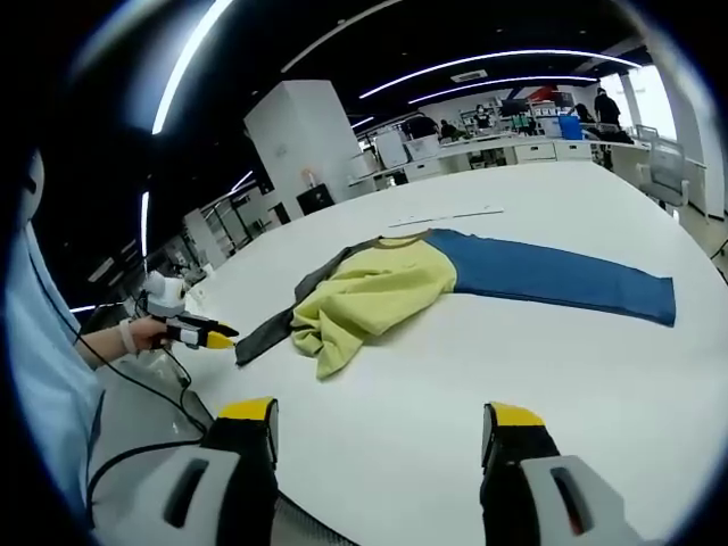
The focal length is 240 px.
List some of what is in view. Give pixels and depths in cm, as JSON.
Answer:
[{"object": "dark sleeve", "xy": [273, 324], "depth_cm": 37.6}, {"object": "blue sleeve", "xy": [557, 276], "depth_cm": 23.0}]

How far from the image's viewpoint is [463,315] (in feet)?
0.813

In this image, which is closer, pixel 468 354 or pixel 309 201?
pixel 468 354

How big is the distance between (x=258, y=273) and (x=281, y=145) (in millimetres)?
2836

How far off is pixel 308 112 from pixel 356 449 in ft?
11.271

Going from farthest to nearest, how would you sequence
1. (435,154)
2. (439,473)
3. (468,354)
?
(435,154) > (468,354) > (439,473)

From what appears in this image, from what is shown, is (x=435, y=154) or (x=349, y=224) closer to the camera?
(x=349, y=224)

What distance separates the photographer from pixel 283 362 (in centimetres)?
29.8

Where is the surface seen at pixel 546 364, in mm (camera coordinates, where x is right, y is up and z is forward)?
(137, -59, 151)

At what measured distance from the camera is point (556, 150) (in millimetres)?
1379

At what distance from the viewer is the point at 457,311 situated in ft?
0.843

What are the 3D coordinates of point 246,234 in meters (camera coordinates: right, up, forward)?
(-3.079, 1.346, 4.990)

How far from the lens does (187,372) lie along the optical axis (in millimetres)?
391

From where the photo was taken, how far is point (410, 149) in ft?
6.971

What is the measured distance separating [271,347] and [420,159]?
2341 millimetres

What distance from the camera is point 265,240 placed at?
1.326 m

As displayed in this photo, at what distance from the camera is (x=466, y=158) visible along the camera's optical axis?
3807 millimetres

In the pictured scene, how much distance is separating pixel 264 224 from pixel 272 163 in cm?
237.2
